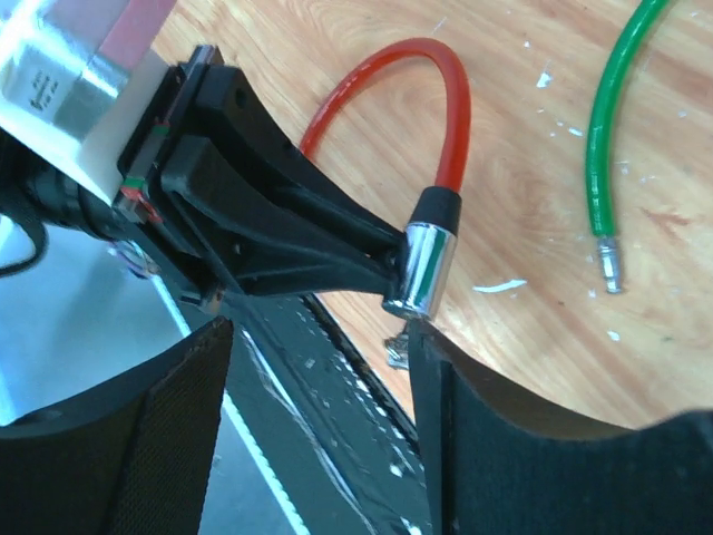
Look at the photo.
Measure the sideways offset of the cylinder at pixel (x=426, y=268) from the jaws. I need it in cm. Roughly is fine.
4cm right

